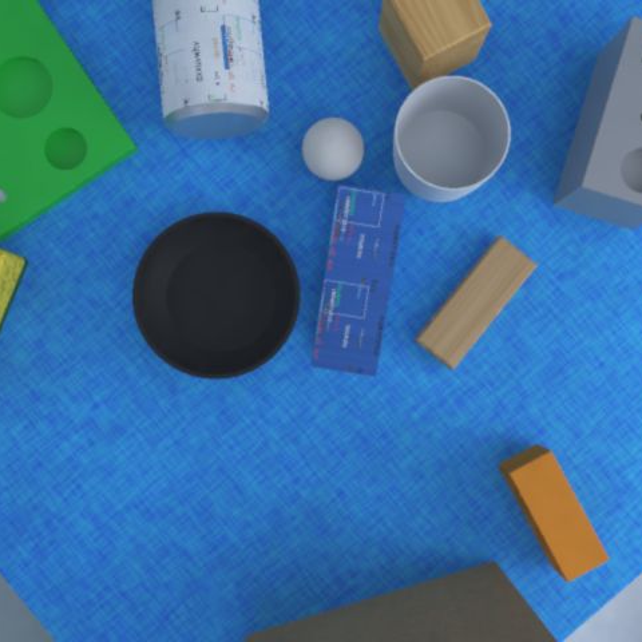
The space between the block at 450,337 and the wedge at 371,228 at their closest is 0.021 meters.
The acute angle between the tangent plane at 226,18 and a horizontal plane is 27 deg.
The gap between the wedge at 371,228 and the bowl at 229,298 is 0.017 meters.
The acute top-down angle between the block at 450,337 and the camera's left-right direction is 51 deg.
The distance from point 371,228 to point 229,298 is 0.104 meters.
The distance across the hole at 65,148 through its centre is 0.028 meters.
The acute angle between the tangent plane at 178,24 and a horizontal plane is 26 deg.
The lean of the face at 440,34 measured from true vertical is 90 deg.
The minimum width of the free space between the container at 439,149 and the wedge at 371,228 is 0.007 meters.
